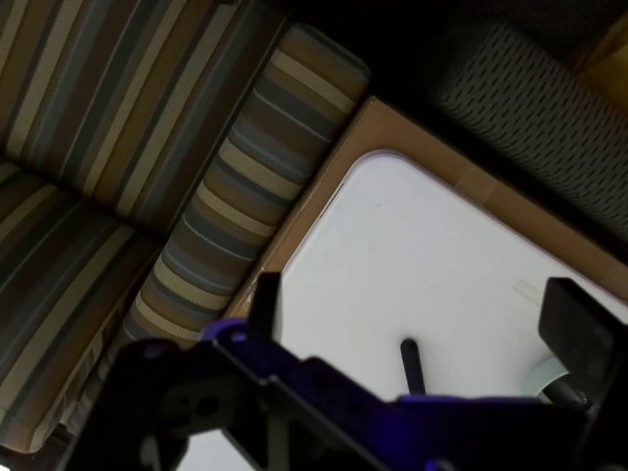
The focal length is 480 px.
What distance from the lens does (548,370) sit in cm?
62.4

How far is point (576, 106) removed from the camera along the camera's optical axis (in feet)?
2.008

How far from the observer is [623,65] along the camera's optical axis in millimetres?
641

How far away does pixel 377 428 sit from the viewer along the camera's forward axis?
0.257 feet

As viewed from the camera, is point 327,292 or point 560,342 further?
point 327,292

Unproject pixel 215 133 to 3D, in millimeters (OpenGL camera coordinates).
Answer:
(-168, 174, -828)

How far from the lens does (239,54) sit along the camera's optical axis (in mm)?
784

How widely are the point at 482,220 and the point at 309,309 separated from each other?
0.852 ft

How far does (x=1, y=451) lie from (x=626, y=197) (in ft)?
3.382

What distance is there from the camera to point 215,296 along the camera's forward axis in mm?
741

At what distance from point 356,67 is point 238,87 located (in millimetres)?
247

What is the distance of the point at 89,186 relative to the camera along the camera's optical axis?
87.2cm

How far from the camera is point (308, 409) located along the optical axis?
0.084 metres

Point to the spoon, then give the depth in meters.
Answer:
(564, 392), 0.632 meters

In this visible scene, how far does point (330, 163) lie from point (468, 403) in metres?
0.549

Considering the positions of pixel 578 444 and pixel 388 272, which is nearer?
pixel 578 444

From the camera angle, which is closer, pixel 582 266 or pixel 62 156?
pixel 582 266

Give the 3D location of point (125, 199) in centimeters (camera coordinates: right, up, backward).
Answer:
(-33.9, 6.4, -87.7)
